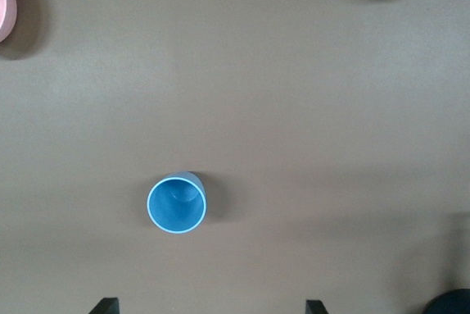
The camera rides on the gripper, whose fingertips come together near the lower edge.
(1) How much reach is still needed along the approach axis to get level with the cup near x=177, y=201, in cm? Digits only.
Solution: 36.8
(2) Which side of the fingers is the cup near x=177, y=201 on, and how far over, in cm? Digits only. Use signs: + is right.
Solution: -8.4
